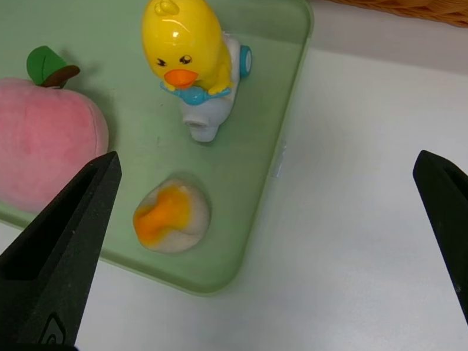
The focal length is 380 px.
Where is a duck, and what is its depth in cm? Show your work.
Pixel: (186, 51)
Edge pixels: (145, 57), (222, 32)
Size in pixels = sqrt((222 - 145)**2 + (57 - 32)**2) = 81 px
Physical size ~ 5.2 cm
Distance = focal length * physical size / size in pixels = 380 * 5.2 / 81 = 24.4 cm
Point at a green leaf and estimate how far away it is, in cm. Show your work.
Pixel: (45, 61)
Edge pixels: (33, 50), (51, 74)
Size in pixels = sqrt((51 - 33)**2 + (74 - 50)**2) = 30 px
Physical size ~ 2.7 cm
Distance = focal length * physical size / size in pixels = 380 * 2.7 / 30 = 34.2 cm
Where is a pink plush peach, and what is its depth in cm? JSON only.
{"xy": [34, 132], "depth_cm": 28.0}
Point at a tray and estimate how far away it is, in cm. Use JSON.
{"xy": [68, 8], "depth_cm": 39.5}
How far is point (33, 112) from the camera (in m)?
0.282
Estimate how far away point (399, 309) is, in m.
0.285
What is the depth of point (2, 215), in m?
0.369
